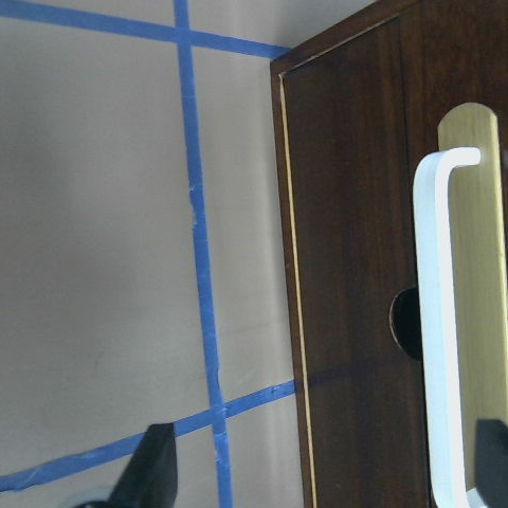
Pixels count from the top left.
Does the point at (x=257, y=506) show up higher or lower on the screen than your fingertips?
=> lower
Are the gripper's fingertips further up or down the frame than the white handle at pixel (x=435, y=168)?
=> down
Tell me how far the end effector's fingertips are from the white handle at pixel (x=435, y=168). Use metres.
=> 0.114 metres
